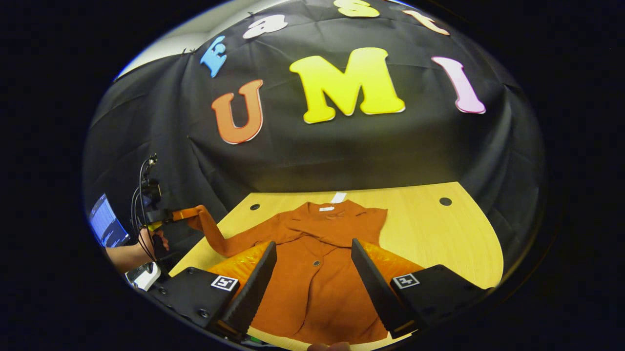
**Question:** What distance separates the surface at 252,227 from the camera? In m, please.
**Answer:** 0.567 meters

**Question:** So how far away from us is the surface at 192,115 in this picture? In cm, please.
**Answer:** 58.5 centimeters

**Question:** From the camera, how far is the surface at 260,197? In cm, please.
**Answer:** 79.6 centimeters

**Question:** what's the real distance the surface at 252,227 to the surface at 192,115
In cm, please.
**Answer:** 73.4 centimeters

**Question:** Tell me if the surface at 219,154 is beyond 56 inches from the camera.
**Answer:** no

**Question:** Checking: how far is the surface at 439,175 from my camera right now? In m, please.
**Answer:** 0.519 meters

